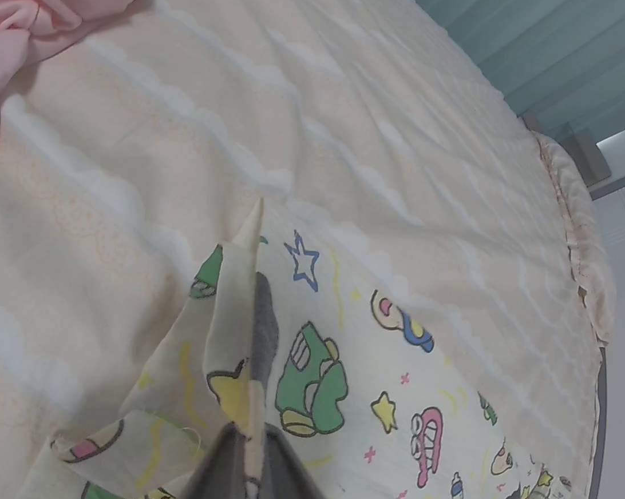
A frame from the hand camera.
Who's closer to the camera, the spot at (214, 94) or the spot at (3, 435)?
The spot at (3, 435)
How far from the camera would you say the spot at (308, 400) is?
About 110 mm
Of the two, the spot at (122, 449) and the spot at (361, 264), which is closest to the camera?
The spot at (122, 449)
depth of the spot at (5, 285)
About 74 mm
distance camera the spot at (19, 264)
About 79 mm
